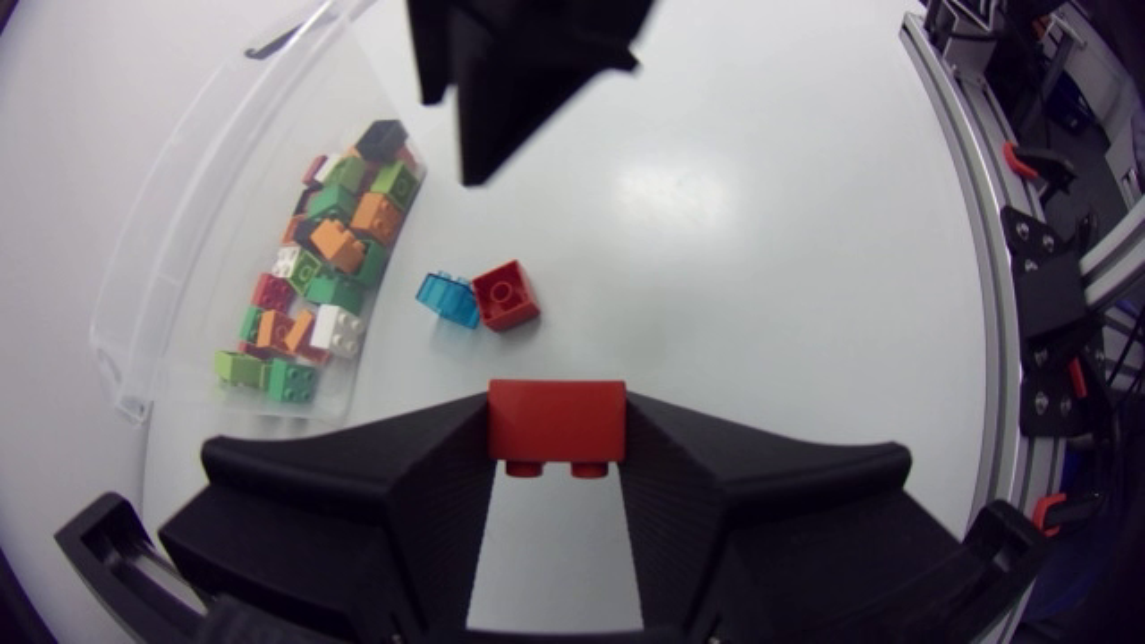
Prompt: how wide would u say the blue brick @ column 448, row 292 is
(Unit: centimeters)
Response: approx. 2.6 centimeters

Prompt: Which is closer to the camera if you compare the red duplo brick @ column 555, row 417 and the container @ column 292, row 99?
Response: the red duplo brick

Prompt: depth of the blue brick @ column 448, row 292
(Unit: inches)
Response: approx. 9.5 inches

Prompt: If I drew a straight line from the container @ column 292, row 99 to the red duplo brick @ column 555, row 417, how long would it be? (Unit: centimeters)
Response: approx. 21.6 centimeters

